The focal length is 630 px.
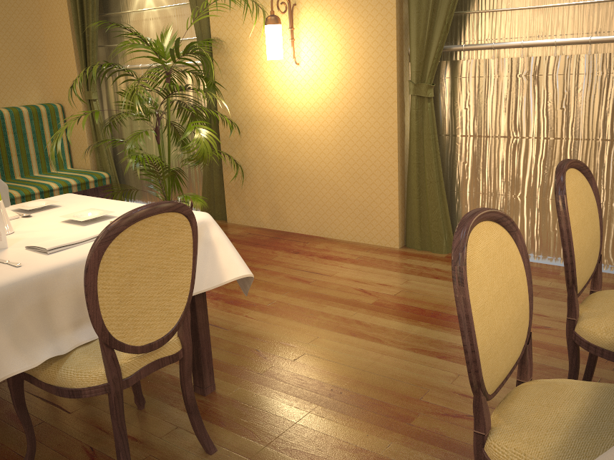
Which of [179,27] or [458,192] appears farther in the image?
[179,27]

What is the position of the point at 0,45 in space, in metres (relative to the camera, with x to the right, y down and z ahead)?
(-2.94, -1.77, 6.00)

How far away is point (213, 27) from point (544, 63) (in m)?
2.53

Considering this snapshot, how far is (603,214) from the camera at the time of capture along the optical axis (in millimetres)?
3782

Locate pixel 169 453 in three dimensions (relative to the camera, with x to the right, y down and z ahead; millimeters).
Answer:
(-490, 799, 2252)

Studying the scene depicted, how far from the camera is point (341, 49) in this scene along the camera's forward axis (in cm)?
435

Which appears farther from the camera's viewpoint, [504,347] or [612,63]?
[612,63]

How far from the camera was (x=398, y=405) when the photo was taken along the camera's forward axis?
250 centimetres

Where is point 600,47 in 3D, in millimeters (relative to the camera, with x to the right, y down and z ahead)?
(1651, -1026, 3629)

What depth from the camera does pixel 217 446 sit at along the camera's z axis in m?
2.28

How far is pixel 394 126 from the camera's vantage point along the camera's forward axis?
426 centimetres

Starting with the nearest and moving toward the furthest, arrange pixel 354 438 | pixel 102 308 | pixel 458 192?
pixel 102 308
pixel 354 438
pixel 458 192

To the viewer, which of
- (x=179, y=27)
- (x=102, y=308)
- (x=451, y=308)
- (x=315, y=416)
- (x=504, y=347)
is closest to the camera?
(x=504, y=347)

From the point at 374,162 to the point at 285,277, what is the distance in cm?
106

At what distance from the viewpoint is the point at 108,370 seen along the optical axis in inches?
73.9

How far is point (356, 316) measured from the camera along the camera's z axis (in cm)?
335

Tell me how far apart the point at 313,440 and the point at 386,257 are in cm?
213

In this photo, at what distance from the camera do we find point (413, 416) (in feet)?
7.92

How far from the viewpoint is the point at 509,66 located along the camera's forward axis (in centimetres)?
391

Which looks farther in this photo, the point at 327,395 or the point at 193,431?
the point at 327,395

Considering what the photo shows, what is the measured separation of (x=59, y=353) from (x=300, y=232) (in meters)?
3.14

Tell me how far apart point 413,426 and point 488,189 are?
2.21 m

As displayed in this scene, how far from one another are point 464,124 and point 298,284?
1.51 meters
